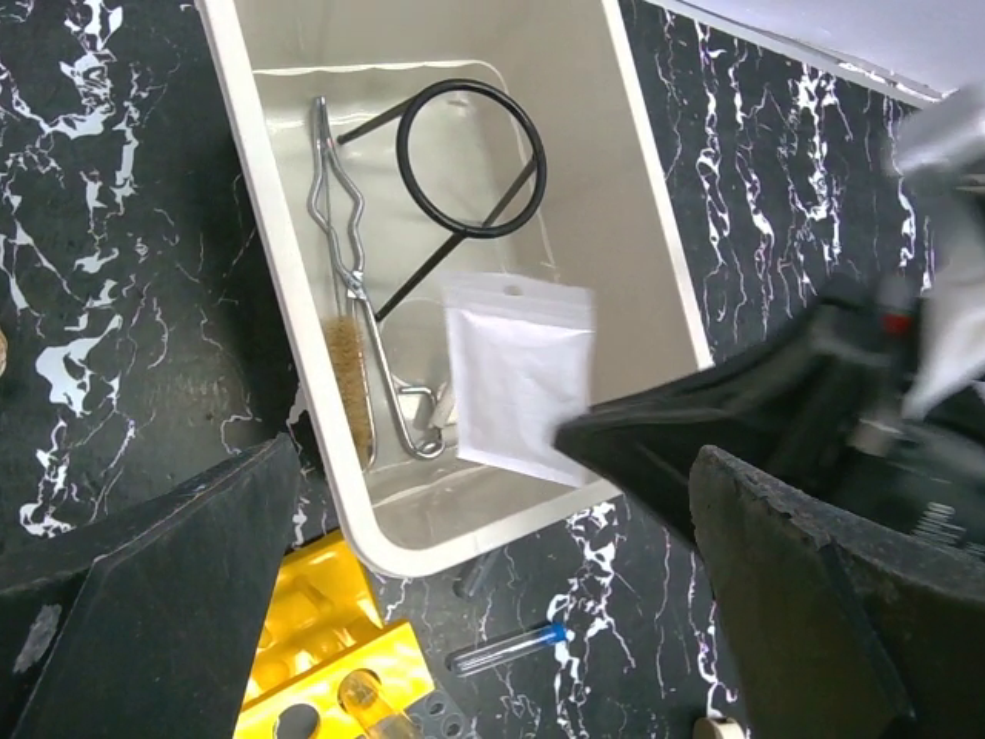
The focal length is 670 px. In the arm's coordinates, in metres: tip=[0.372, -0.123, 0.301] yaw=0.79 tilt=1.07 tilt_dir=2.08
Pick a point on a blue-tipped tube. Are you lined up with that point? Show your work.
Blue-tipped tube: at (494, 653)
Spot straight below the gripper: (336, 456)
Error right in the picture ≈ 0.145 m
Error up in the picture ≈ -0.132 m
Picture right, in the arm's axes = (cos(yaw), sin(yaw)) = (cos(0.79), sin(0.79)) = (0.704, 0.710)
Picture up, in the arm's axes = (-sin(yaw), cos(yaw)) = (-0.710, 0.704)
Move = error right × picture right + error up × picture up = 0.145 × (0.704, 0.710) + (-0.132) × (-0.710, 0.704) = (0.196, 0.010) m
Target = tip + move = (0.372, -0.123) + (0.196, 0.010) = (0.568, -0.113) m
Distance to move = √(0.196² + 0.010²) = 0.196 m
Lined up (within 0.02 m)? 0.196 ≥ 0.02, so no
